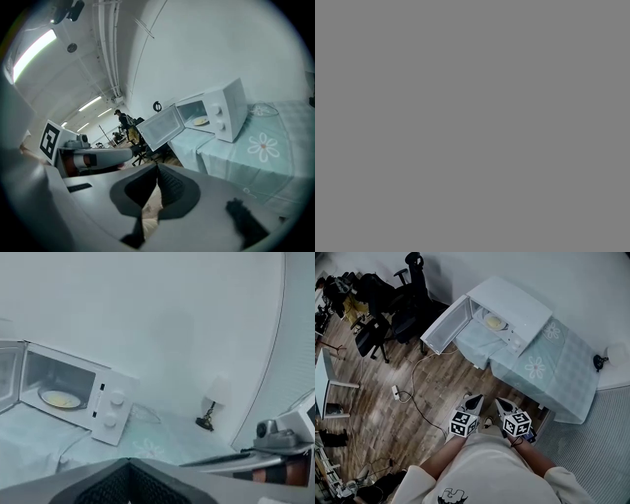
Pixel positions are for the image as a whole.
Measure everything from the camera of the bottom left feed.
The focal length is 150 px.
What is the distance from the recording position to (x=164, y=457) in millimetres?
513

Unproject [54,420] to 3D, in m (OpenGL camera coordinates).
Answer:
(-0.363, -0.148, -0.428)

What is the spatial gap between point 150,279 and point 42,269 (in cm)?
68.8

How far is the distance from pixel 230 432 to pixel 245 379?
382mm

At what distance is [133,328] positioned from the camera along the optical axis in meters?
0.868

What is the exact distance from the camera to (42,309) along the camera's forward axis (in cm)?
69.2

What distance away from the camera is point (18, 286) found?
0.606 metres

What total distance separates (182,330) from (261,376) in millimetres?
595

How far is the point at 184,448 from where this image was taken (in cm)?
64.8

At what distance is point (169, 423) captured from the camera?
0.869 meters

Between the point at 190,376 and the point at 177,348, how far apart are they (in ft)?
0.707

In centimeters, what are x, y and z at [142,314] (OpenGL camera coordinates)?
(-8.1, 39.2, -86.6)

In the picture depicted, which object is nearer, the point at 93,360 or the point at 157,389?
the point at 93,360

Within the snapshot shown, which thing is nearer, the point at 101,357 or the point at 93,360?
the point at 93,360

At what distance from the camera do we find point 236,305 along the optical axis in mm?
986

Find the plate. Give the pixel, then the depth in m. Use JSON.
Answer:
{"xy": [59, 400], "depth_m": 0.466}

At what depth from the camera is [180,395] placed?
1.040 meters
